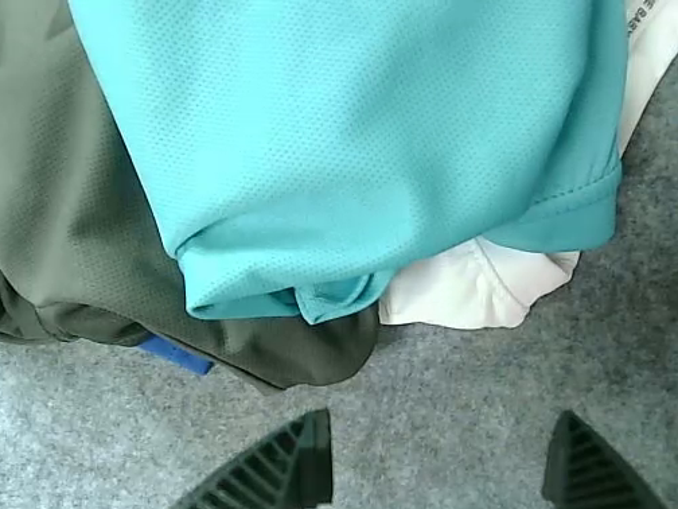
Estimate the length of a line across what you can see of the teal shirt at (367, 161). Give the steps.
Physical size ≈ 15.2 cm
Edge pixels: (133, 161), (618, 161)
Size in the image = 618 − 133 = 485 px
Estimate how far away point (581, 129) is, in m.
0.19
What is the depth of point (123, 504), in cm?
27.3
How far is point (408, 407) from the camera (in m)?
0.25
